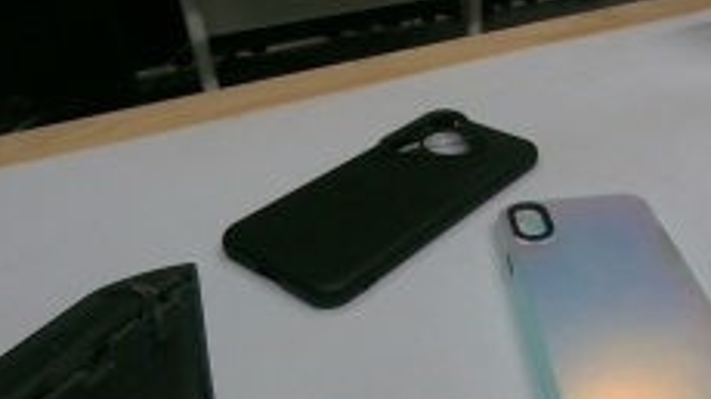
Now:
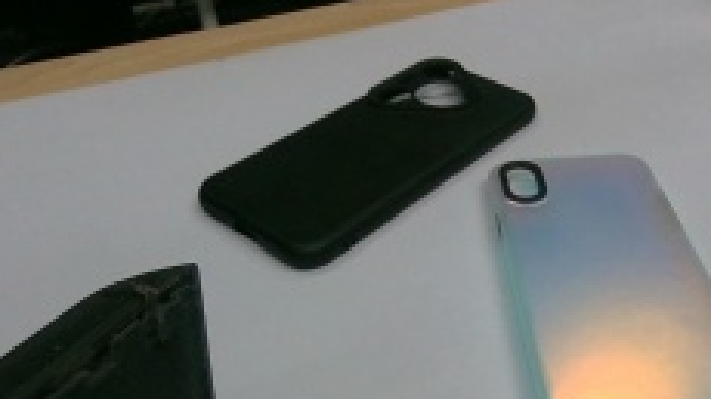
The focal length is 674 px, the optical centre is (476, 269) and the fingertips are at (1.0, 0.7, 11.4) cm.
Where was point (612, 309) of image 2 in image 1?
[622, 336]
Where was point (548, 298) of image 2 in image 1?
[561, 328]
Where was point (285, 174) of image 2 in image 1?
[305, 220]
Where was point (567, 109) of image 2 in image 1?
[568, 154]
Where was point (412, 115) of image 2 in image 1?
[422, 163]
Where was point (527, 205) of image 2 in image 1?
[535, 243]
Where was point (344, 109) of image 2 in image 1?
[358, 159]
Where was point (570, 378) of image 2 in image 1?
out of view
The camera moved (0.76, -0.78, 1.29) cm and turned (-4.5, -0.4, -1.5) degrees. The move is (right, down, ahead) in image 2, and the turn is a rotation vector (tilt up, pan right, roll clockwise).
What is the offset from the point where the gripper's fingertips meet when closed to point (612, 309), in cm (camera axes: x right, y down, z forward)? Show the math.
Match in image 1: (622, 336)
Lens distortion: small
Corrected for the turn = (622, 336) rotated by (4.5, 0.4, 1.5) degrees = (625, 287)
Shift in y = 287 - 309 = -22 px
Pixels from centre = 287 - 269 = 18 px
Depth = (focal length * move down - pixels from centre * move ahead) / shift = (674 * (-0.78) - 18 * 1.29) / (-22) = (-525.72 - 23.22) / (-22) = -548.94 / (-22) = 25.0 cm
Right of the camera = (x - centre x) * depth / focal length = (612 - 476) * 25.0 / 674 = 5.0 cm
Down from the camera = (y - centre y) * depth / focal length = (309 - 269) * 25.0 / 674 = 1.5 cm
Offset = (right, down, depth) - fingertips = (5.0, 1.5, 25.0) - (1.0, 0.7, 11.4) = (4.0, 0.8, 13.6) cm
Would closing now pinch that exact spot? no
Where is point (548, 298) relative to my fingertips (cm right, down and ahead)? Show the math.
Match in image 1: (561, 328)
Lens distortion: small
Corrected for the turn = (561, 328) rotated by (4.5, 0.4, 1.5) degrees = (565, 277)
Shift in y = 277 - 298 = -21 px
Pixels from centre = 277 - 269 = 8 px
Depth = (focal length * move down - pixels from centre * move ahead) / shift = (674 * (-0.78) - 8 * 1.29) / (-21) = (-525.72 - 10.32) / (-21) = -536.04 / (-21) = 25.5 cm
Right of the camera = (x - centre x) * depth / focal length = (548 - 476) * 25.5 / 674 = 2.7 cm
Down from the camera = (y - centre y) * depth / focal length = (298 - 269) * 25.5 / 674 = 1.1 cm
Offset = (right, down, depth) - fingertips = (2.7, 1.1, 25.5) - (1.0, 0.7, 11.4) = (1.7, 0.4, 14.1) cm
Would closing now pinch that exact spot? no
